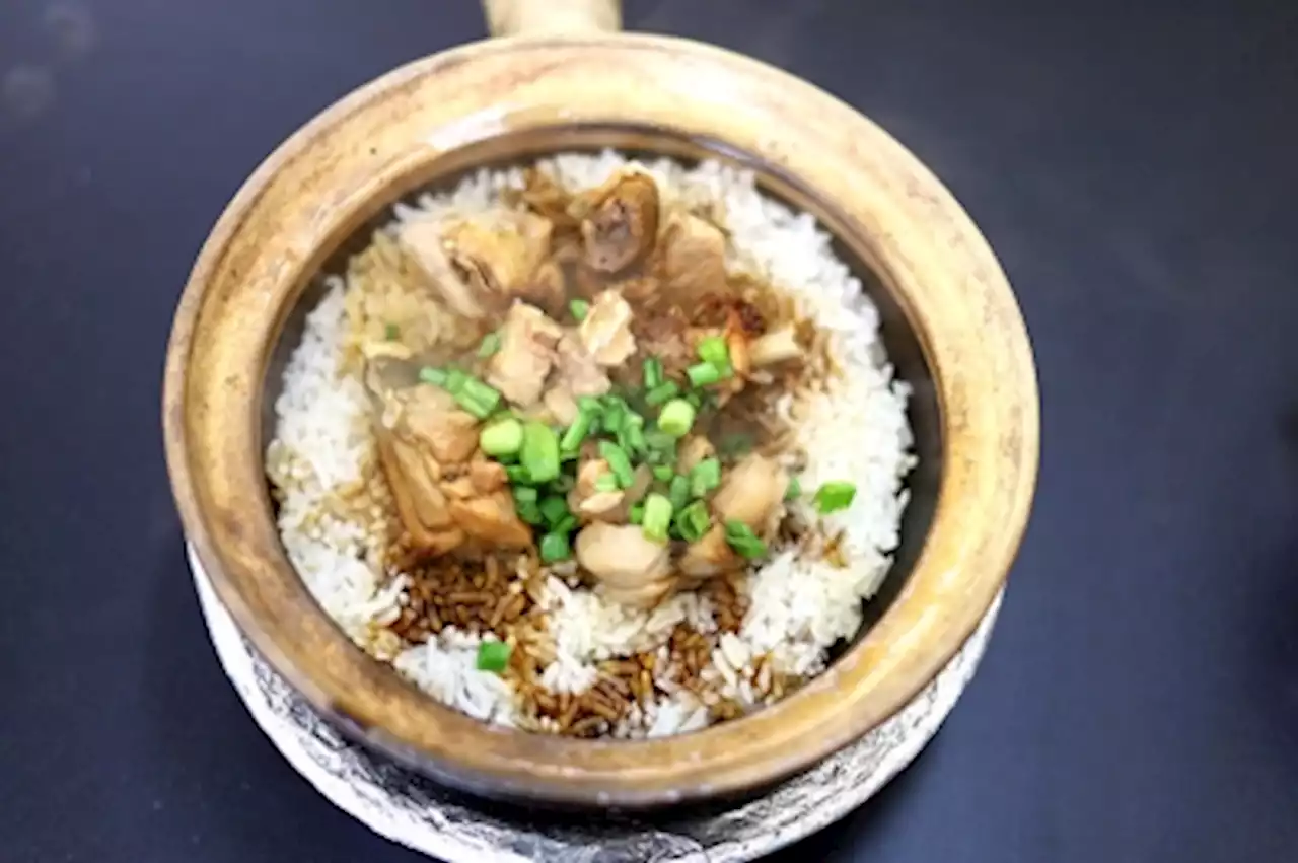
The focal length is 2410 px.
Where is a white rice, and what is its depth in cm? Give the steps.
Position in the image: (579, 614)
Edge pixels: (283, 536), (907, 432)
Apparent size = sqrt((907 - 283)**2 + (536 - 432)**2) = 633 px
True size ~ 14.3 cm
Distance = focal length * true size / apparent size = 2410 * 14.3 / 633 = 54.4 cm
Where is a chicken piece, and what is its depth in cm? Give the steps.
Position in the image: (418, 495)
Edge pixels: (385, 428), (444, 552)
Apparent size = sqrt((444 - 385)**2 + (552 - 428)**2) = 137 px
True size ~ 3.0 cm
Distance = focal length * true size / apparent size = 2410 * 3.0 / 137 = 52.8 cm
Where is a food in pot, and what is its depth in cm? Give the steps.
Position in the image: (593, 449)
Edge pixels: (277, 434), (910, 459)
Apparent size = sqrt((910 - 277)**2 + (459 - 434)**2) = 633 px
True size ~ 14.3 cm
Distance = focal length * true size / apparent size = 2410 * 14.3 / 633 = 54.4 cm
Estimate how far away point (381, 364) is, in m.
0.552
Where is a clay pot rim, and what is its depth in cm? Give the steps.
Position in the image: (573, 92)
Edge pixels: (170, 346), (1033, 449)
Apparent size = sqrt((1033 - 170)**2 + (449 - 346)**2) = 869 px
True size ~ 18.5 cm
Distance = focal length * true size / apparent size = 2410 * 18.5 / 869 = 51.3 cm
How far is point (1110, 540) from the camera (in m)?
0.618
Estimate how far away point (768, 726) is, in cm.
47.6
